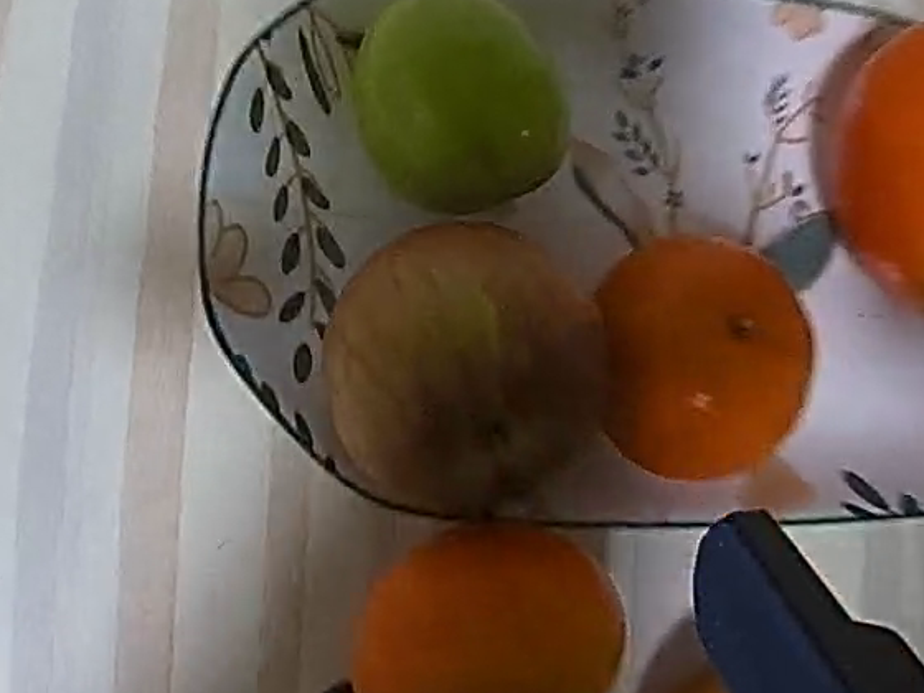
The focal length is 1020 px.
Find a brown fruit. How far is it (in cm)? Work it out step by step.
Position in the image: (461, 362)
Edges: (355, 469), (560, 271)
Apparent size = sqrt((560 - 355)^2 + (469 - 271)^2) = 285 px
True size: about 6.1 cm
Distance = focal length * true size / apparent size = 1020 * 6.1 / 285 = 21.8 cm
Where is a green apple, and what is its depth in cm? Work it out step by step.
Position in the image: (461, 108)
Edges: (398, 0), (510, 198)
Apparent size = sqrt((510 - 398)^2 + (198 - 0)^2) = 227 px
True size: about 5.6 cm
Distance = focal length * true size / apparent size = 1020 * 5.6 / 227 = 25.2 cm
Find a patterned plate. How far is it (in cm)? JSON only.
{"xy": [690, 78], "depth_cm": 29.1}
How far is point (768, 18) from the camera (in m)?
0.28
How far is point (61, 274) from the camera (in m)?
0.28
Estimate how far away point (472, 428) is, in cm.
20.7
